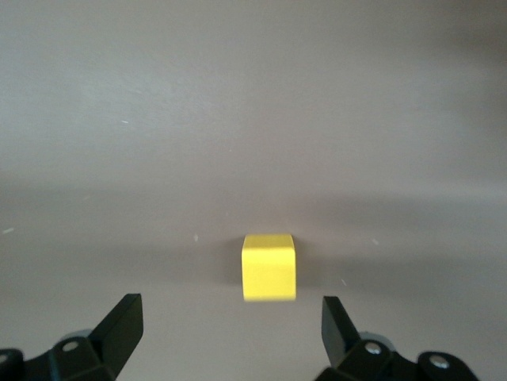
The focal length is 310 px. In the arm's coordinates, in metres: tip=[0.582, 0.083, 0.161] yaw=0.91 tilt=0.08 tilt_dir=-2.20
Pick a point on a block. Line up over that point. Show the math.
Block: pixel (268, 254)
Going straight down, the gripper lands at: (256, 228)
Offset right in the picture ≈ 0.014 m
Offset up in the picture ≈ -0.011 m
Picture right, in the arm's axes = (cos(yaw), sin(yaw)) = (cos(0.91), sin(0.91)) = (0.614, 0.790)
Picture up, in the arm's axes = (-sin(yaw), cos(yaw)) = (-0.790, 0.614)
Move = offset right × picture right + offset up × picture up = 0.014 × (0.614, 0.790) + (-0.011) × (-0.790, 0.614) = (0.017, 0.004) m
New position = tip + move = (0.582, 0.083) + (0.017, 0.004) = (0.599, 0.087) m
Length of the move = √(0.017² + 0.004²) = 0.017 m
Already lined up (within 0.02 m)? 0.017 < 0.02, so yes
